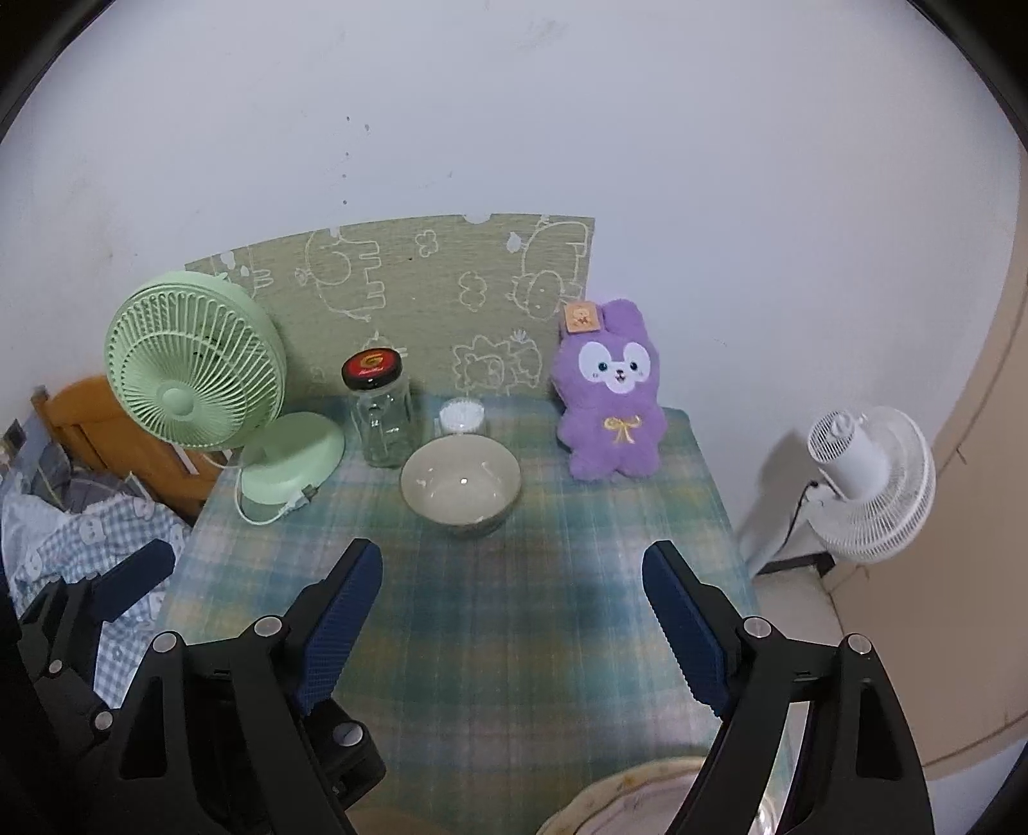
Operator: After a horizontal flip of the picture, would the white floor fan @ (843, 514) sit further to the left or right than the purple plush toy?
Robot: left
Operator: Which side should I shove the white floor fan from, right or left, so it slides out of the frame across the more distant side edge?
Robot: right
